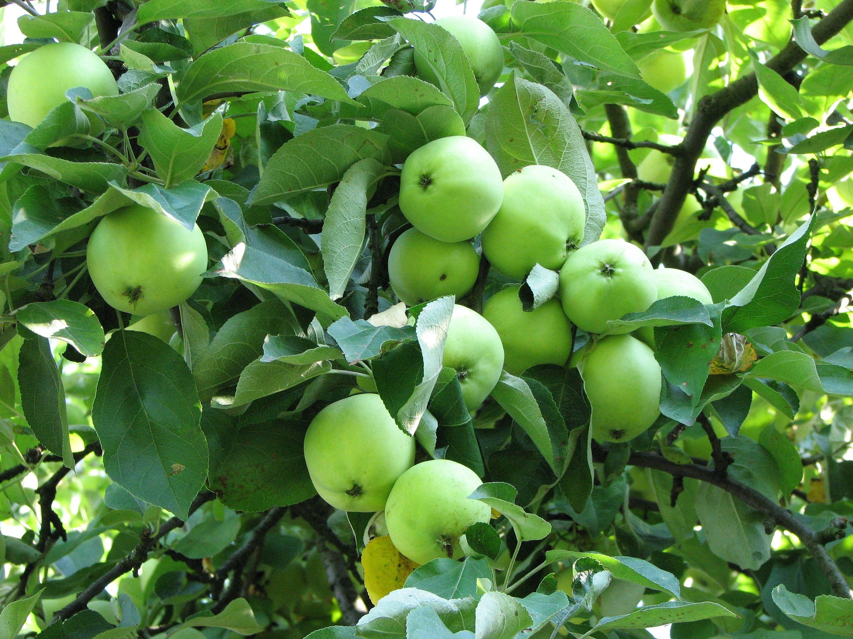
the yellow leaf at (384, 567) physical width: 0.037 m
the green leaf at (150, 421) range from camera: 0.647 m
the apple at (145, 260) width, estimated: 0.061 m
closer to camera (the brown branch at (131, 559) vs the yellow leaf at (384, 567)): the yellow leaf
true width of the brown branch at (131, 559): 0.013 m
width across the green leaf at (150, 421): 0.056 m
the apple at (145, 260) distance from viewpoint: 0.603 m
